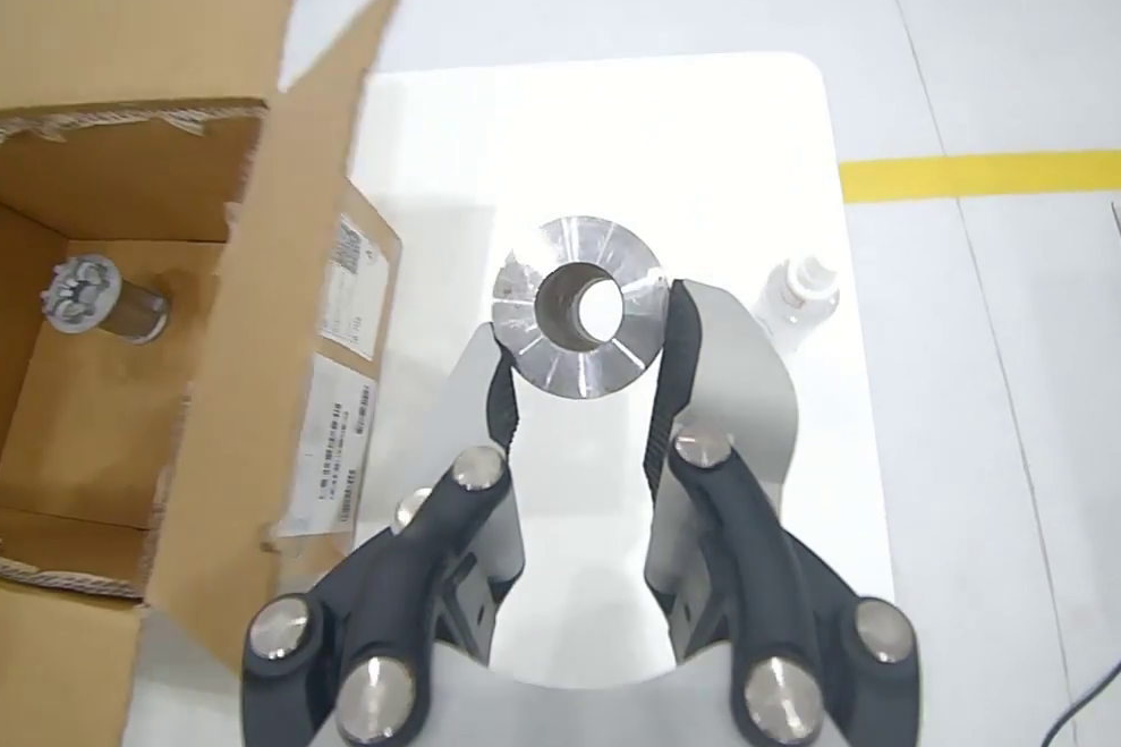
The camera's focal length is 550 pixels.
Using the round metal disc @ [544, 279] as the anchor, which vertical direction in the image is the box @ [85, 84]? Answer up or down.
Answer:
Up
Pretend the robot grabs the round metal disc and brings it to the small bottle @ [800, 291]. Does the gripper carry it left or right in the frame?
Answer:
Right
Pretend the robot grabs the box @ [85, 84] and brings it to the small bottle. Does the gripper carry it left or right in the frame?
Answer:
Right
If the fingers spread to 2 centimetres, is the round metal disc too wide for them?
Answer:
Yes
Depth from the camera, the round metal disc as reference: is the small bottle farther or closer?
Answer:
Farther
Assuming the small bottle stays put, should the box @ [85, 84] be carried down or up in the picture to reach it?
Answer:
Down
